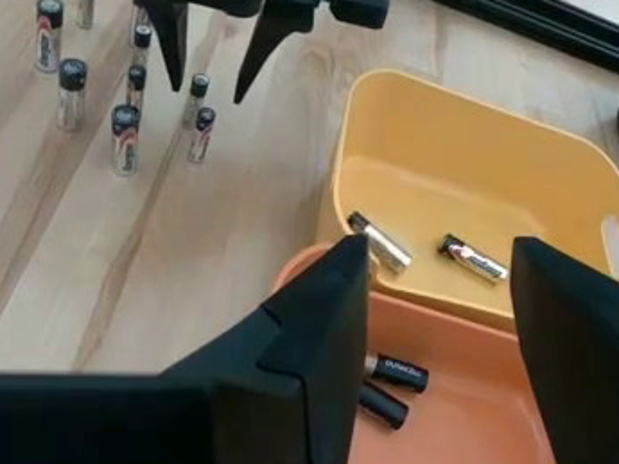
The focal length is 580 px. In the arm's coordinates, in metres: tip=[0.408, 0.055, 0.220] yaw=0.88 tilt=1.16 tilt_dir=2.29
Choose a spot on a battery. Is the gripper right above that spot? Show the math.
Battery: pixel (49, 8)
Spot straight below the gripper: below the image
Gap right in the image ≈ -0.161 m
Gap up in the image ≈ 0.226 m
Image right, in the arm's axes = (cos(yaw), sin(yaw)) = (cos(0.88), sin(0.88)) = (0.637, 0.771)
Image up, in the arm's axes = (-sin(yaw), cos(yaw)) = (-0.771, 0.637)
Move = gap right * image right + gap up * image up = -0.161 * (0.637, 0.771) + 0.226 * (-0.771, 0.637) = (-0.277, 0.020) m
Target = tip + move = (0.408, 0.055) + (-0.277, 0.020) = (0.131, 0.075) m
Length of the move = sqrt((-0.277)^2 + 0.020^2) = 0.278 m
Lined up (within 0.02 m)? 0.278 >= 0.02, so no
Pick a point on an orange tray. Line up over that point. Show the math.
Orange tray: pixel (470, 432)
Spot straight below the gripper: below the image
Gap right in the image ≈ 0.118 m
Gap up in the image ≈ 0.051 m
Image right, in the arm's axes = (cos(yaw), sin(yaw)) = (cos(0.88), sin(0.88)) = (0.637, 0.771)
Image up, in the arm's axes = (-sin(yaw), cos(yaw)) = (-0.771, 0.637)
Move = gap right * image right + gap up * image up = 0.118 * (0.637, 0.771) + 0.051 * (-0.771, 0.637) = (0.036, 0.123) m
Target = tip + move = (0.408, 0.055) + (0.036, 0.123) = (0.444, 0.178) m
Length of the move = sqrt(0.036^2 + 0.123^2) = 0.128 m
Lined up to begin with (within 0.02 m)? 0.128 >= 0.02, so no
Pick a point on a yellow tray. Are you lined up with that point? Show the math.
Yellow tray: pixel (451, 167)
Spot straight below the gripper: below the image
Gap right in the image ≈ 0.109 m
Gap up in the image ≈ 0.228 m
Image right, in the arm's axes = (cos(yaw), sin(yaw)) = (cos(0.88), sin(0.88)) = (0.637, 0.771)
Image up, in the arm's axes = (-sin(yaw), cos(yaw)) = (-0.771, 0.637)
Move = gap right * image right + gap up * image up = 0.109 * (0.637, 0.771) + 0.228 * (-0.771, 0.637) = (-0.106, 0.229) m
Target = tip + move = (0.408, 0.055) + (-0.106, 0.229) = (0.302, 0.284) m
Length of the move = sqrt((-0.106)^2 + 0.229^2) = 0.252 m
Lined up (within 0.02 m)? 0.252 >= 0.02, so no
